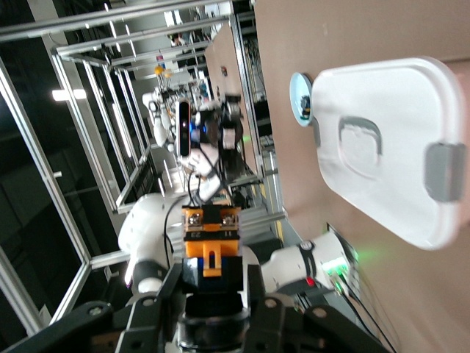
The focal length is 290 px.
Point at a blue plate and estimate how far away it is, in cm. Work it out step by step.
Location: (299, 95)
Edge pixels: (299, 72), (302, 125)
Span in the image = sqrt((302 - 299)^2 + (125 - 72)^2) = 53 px
Actual span: about 18.5 cm
Distance from the camera = focal length * actual span / span in the image = 290 * 18.5 / 53 = 101.2 cm
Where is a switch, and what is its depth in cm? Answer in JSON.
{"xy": [211, 239], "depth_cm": 13.8}
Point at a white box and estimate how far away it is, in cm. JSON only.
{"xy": [388, 154], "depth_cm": 38.1}
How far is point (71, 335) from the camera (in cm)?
9.6
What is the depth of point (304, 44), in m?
0.911
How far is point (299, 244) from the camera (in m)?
1.023
